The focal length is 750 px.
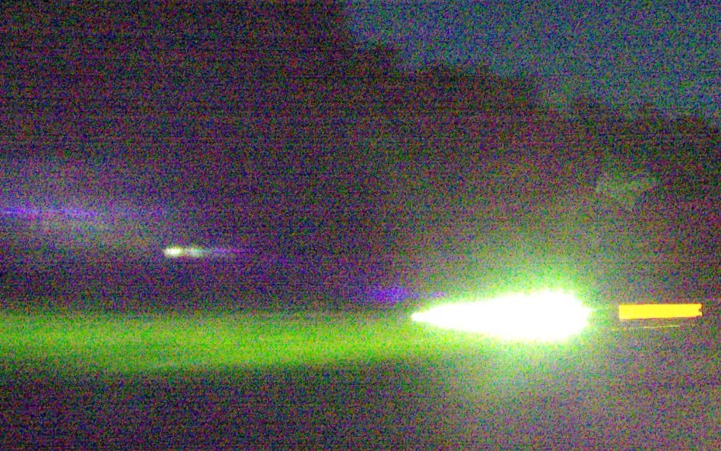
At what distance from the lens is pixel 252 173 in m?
30.7

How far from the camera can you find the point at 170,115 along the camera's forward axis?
27.3m

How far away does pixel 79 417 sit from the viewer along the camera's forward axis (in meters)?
2.78

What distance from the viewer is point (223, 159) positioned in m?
29.8

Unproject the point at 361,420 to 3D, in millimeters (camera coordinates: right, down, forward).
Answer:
(2, 836, 3317)

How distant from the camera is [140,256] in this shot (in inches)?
978

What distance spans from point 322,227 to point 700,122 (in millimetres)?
46868

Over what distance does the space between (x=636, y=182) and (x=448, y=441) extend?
162 feet

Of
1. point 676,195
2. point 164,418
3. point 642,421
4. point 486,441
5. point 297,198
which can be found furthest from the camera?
point 676,195

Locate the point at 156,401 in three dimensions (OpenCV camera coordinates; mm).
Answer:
(-864, 712, 3075)

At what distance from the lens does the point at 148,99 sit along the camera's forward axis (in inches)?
1048

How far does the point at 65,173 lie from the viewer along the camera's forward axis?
2665cm

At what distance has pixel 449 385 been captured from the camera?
402 cm

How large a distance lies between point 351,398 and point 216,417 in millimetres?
704

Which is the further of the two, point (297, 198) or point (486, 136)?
point (486, 136)

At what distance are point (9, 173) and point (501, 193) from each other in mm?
23244

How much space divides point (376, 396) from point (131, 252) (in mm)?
25469

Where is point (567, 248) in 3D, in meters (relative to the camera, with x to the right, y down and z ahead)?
(10.00, 1.11, 37.06)

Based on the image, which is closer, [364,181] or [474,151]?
[364,181]

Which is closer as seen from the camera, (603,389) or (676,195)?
(603,389)

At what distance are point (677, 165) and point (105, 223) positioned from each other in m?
36.2

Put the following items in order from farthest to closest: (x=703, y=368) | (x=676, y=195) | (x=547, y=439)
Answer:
1. (x=676, y=195)
2. (x=703, y=368)
3. (x=547, y=439)

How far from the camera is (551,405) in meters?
3.92
